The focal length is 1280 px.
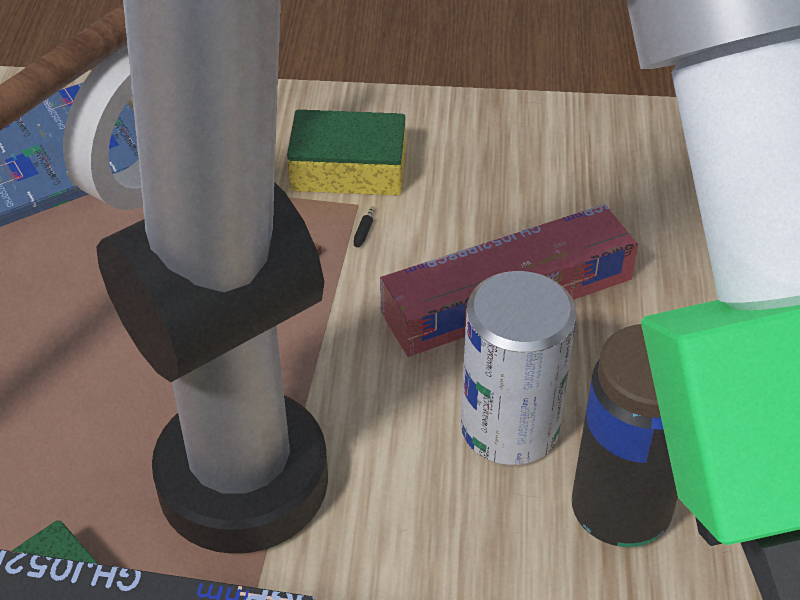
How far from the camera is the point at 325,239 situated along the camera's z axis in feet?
3.23

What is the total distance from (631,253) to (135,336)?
394mm

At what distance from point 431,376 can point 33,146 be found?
39.3 centimetres

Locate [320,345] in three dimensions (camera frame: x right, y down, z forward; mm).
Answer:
(-56, 32, 910)

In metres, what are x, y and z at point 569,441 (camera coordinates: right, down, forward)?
(0.113, 0.094, 0.854)

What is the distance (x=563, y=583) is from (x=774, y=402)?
0.46 metres

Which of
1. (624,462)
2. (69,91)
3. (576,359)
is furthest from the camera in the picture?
(69,91)

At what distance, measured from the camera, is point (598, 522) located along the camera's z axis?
784 millimetres

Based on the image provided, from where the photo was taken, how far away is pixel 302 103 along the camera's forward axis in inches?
43.19

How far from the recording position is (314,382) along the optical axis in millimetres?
889

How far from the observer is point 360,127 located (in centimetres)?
101.5

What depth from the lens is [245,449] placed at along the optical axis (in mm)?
753

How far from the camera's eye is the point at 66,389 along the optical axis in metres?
0.88

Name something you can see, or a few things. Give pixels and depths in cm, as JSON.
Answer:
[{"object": "box", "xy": [546, 249], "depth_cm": 92.3}, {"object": "can", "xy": [516, 366], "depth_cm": 76.3}]

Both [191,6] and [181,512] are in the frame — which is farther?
[181,512]

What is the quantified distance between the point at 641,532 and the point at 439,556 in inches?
4.90

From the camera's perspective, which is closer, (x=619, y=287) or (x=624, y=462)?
(x=624, y=462)

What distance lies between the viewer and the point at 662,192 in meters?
1.02
